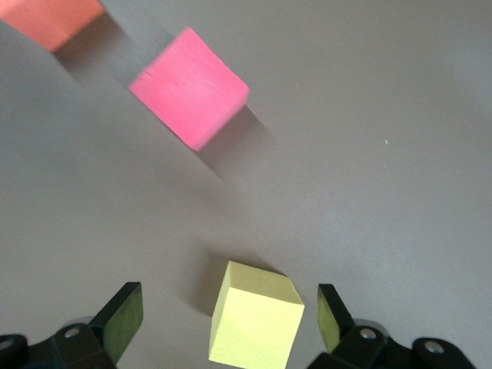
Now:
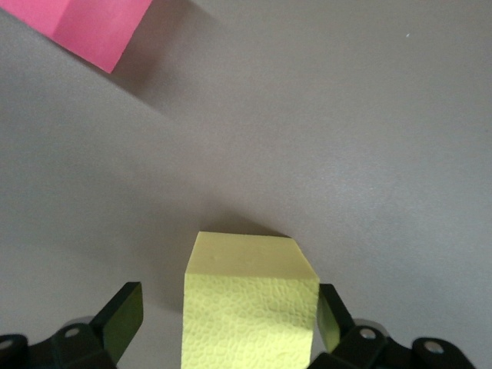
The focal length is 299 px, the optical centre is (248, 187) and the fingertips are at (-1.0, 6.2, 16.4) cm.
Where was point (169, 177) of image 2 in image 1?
[219, 222]
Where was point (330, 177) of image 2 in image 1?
[322, 241]
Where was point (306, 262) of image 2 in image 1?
[296, 293]
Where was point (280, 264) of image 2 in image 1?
[281, 292]
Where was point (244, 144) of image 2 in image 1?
[271, 211]
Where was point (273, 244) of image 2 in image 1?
[276, 278]
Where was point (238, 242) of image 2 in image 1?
[255, 274]
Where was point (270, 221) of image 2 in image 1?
[276, 263]
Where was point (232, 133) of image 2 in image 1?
[265, 203]
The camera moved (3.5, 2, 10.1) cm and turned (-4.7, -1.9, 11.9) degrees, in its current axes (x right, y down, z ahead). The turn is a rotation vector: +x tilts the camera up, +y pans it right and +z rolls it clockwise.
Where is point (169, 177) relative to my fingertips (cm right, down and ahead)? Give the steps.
Same point in image 1: (219, 222)
Lens distortion: small
Corrected for the turn = (219, 222) rotated by (4.7, 1.9, -11.9) degrees = (234, 202)
Disparity in x = 234 - 169 = 65 px
Pixels from centre = 234 - 248 = -14 px
Depth = (focal length · move right - pixels from centre · move ahead) / disparity = (299 · 3.5 - (-14) · 10.1) / 65 = (1046.5 - (-141.4)) / 65 = 1187.9 / 65 = 18.3 cm
Right of the camera = (x - centre x) · depth / focal length = (169 - 248) · 18.3 / 299 = -4.8 cm
Down from the camera = (y - centre y) · depth / focal length = (177 - 187) · 18.3 / 299 = -0.6 cm
Offset = (right, down, depth) - fingertips = (-4.8, -0.6, 18.3) - (-1.0, 6.2, 16.4) = (-3.8, -6.8, 1.9) cm
Is that point where the fingertips would close? no
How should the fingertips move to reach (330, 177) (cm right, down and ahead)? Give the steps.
Same point in image 1: (322, 241)
Lens distortion: small, but the parallax is too slight for a reliable depth
Depth by eye ≈ 18.7 cm
Right of the camera = (x - centre x) · depth / focal length = (330 - 248) · 18.7 / 299 = 5.1 cm
Down from the camera = (y - centre y) · depth / focal length = (177 - 187) · 18.7 / 299 = -0.6 cm
Offset = (right, down, depth) - fingertips = (5.1, -0.6, 18.7) - (-1.0, 6.2, 16.4) = (6.1, -6.8, 2.3) cm
Is that point where the fingertips would close? no
